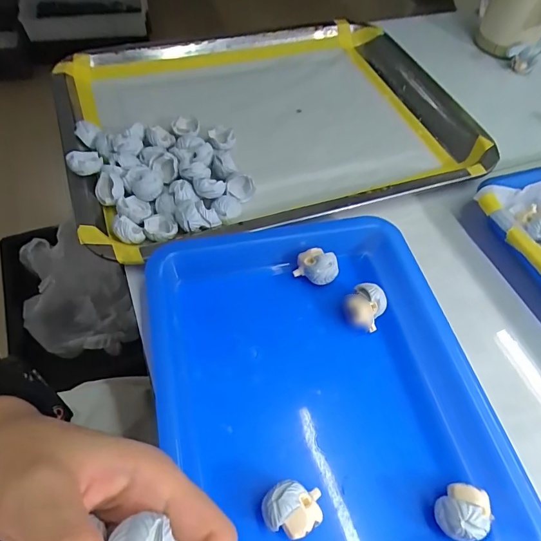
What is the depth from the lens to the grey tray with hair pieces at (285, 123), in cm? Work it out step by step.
Edges: (75, 225), (493, 140)
Real size parallel to the image plane ≈ 40.3 cm
Apparent size = sqrt((493 - 75)^2 + (225 - 140)^2) = 427 px
Focal length ≈ 410 px
Distance = focal length * real size / apparent size = 410 * 40.3 / 427 = 38.7 cm
